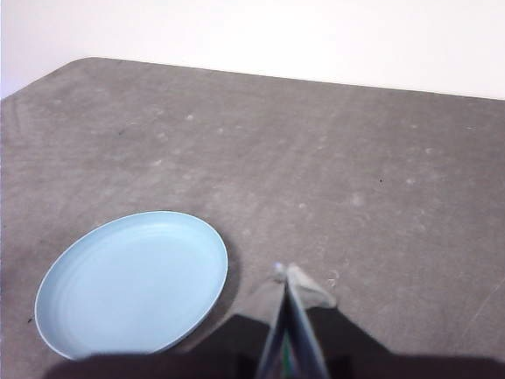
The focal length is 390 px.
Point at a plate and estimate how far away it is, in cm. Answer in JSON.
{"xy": [133, 287], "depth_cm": 43.8}
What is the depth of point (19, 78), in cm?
109.8
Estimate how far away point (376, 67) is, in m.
0.76
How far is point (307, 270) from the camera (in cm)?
45.1
